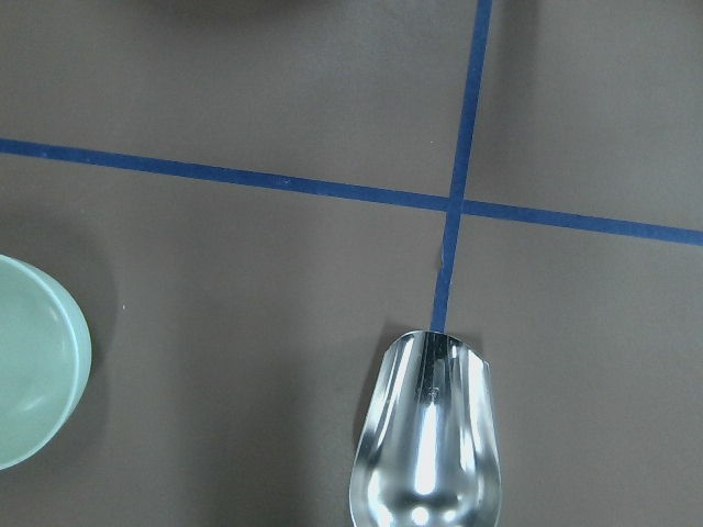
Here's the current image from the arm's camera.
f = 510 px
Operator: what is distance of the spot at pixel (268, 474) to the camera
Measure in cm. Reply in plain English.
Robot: The depth is 36.1 centimeters.
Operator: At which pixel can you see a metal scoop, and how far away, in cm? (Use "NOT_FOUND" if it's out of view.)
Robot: (432, 439), 33.8 centimeters
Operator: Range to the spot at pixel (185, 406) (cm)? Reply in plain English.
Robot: It's 36.0 centimeters away.
